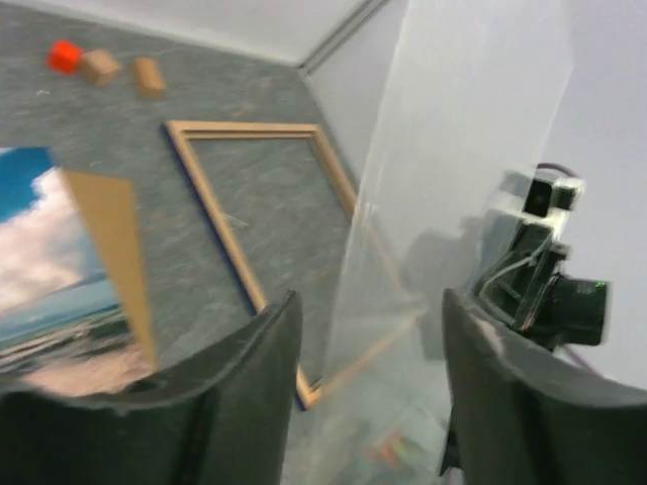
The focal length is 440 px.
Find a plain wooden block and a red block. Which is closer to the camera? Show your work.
Plain wooden block: at (147, 71), depth ≈ 59.9 cm
Red block: at (64, 58), depth ≈ 51.6 cm
Compare the depths: 51.6 < 59.9
Answer: red block
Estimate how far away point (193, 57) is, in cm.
71.8
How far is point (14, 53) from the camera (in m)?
0.50
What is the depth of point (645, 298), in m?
0.74
